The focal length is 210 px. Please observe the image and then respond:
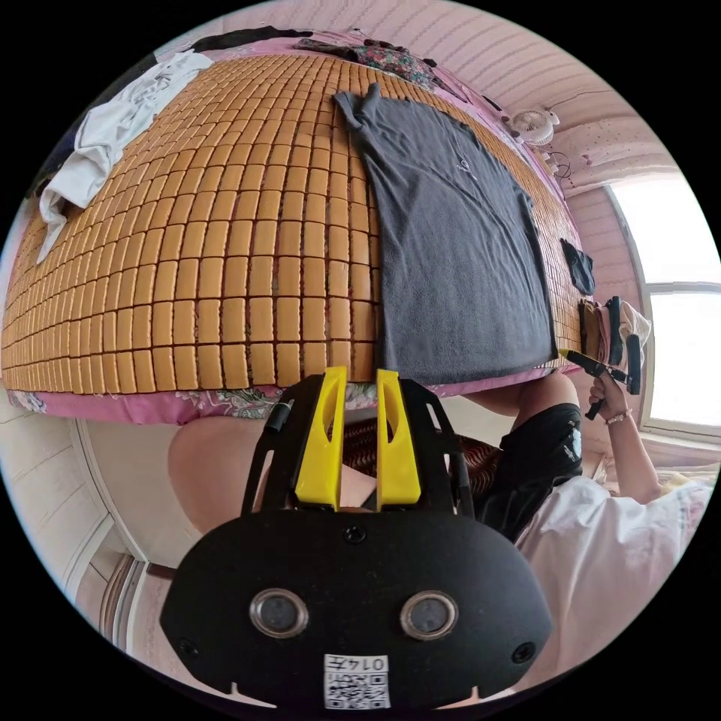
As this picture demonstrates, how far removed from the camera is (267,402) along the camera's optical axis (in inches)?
7.18

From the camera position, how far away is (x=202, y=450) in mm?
142

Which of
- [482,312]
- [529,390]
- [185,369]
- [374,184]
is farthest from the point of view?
[529,390]

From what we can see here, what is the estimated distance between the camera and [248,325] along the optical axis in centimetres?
15.6

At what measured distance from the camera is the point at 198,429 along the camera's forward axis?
152 millimetres

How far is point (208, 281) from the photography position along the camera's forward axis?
0.140 m

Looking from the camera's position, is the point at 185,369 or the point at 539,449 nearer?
the point at 185,369

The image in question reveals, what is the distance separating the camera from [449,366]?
9.11 inches

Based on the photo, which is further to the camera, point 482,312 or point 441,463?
point 482,312

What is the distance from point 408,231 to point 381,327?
0.119 meters

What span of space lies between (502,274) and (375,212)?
0.733 feet

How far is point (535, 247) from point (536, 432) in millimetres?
396

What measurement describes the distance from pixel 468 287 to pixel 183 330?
312 mm

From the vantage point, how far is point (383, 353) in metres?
0.197

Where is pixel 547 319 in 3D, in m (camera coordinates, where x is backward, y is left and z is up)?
(-0.349, -0.398, 0.105)

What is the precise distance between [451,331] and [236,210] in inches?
10.14

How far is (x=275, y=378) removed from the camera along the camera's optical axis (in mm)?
167

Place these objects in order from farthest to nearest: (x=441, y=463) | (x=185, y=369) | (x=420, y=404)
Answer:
(x=185, y=369), (x=420, y=404), (x=441, y=463)

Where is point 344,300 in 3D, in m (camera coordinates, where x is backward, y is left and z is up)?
(-0.183, 0.018, 0.061)

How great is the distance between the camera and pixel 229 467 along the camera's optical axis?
0.141 m

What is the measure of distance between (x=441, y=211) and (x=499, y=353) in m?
0.214

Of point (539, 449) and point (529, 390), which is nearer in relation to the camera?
point (539, 449)

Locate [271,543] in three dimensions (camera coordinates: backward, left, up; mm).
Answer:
(-41, 25, -46)
